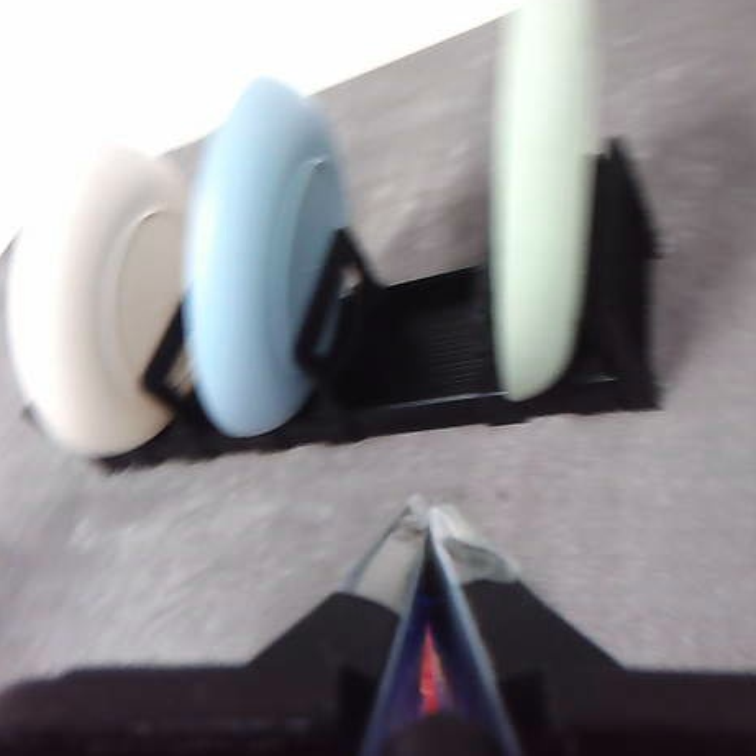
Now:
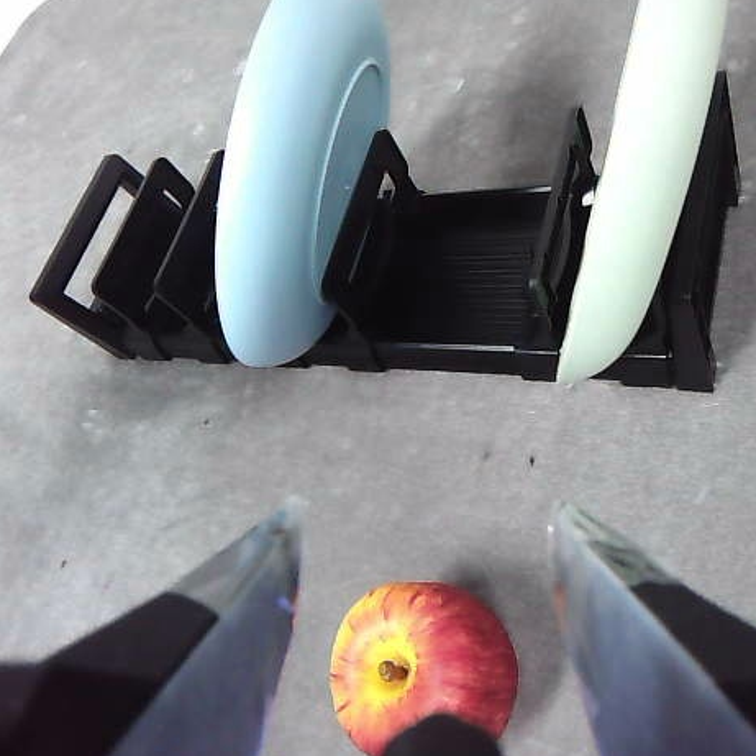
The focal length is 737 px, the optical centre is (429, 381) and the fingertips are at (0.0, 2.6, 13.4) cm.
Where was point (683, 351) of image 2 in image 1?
[625, 374]
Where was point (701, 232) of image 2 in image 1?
[616, 251]
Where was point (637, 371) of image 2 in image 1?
[587, 400]
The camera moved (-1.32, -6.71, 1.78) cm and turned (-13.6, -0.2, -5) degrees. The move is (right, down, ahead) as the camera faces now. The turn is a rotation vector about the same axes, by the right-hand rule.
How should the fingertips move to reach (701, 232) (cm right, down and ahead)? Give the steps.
In image 1: (616, 251)
Lens distortion: small
Without the rotation = (616, 251) rotated by (13.6, 0.2, 5) degrees = (652, 78)
Disparity in y = 78 - 232 = -154 px
Pixels from centre = 78 - 381 = -303 px
Depth = (focal length · move down - pixels from centre · move ahead) / disparity = (737 · (-6.71) - (-303) · 1.78) / (-154) = (-4945.27 - (-539.34)) / (-154) = -4405.93 / (-154) = 28.6 cm
Right of the camera = (x - centre x) · depth / focal length = (701 - 429) · 28.6 / 737 = 10.6 cm
Down from the camera = (y - centre y) · depth / focal length = (232 - 381) · 28.6 / 737 = -5.8 cm
From the fingertips = (right, down, depth) - fingertips = (10.6, -5.8, 28.6) - (0.0, 2.6, 13.4) = (10.6, -8.4, 15.2) cm
Between the fingers? no
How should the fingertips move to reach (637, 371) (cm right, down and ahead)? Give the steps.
In image 1: (587, 400)
Lens distortion: small
Without the rotation = (587, 400) rotated by (13.6, 0.2, 5) degrees = (598, 237)
Disparity in y = 237 - 371 = -134 px
Pixels from centre = 237 - 381 = -144 px
Depth = (focal length · move down - pixels from centre · move ahead) / disparity = (737 · (-6.71) - (-144) · 1.78) / (-134) = (-4945.27 - (-256.32)) / (-134) = -4688.95 / (-134) = 35.0 cm
Right of the camera = (x - centre x) · depth / focal length = (637 - 429) · 35.0 / 737 = 9.9 cm
Down from the camera = (y - centre y) · depth / focal length = (371 - 381) · 35.0 / 737 = -0.5 cm
From the fingertips = (right, down, depth) - fingertips = (9.9, -0.5, 35.0) - (0.0, 2.6, 13.4) = (9.9, -3.1, 21.6) cm
Between the fingers? no
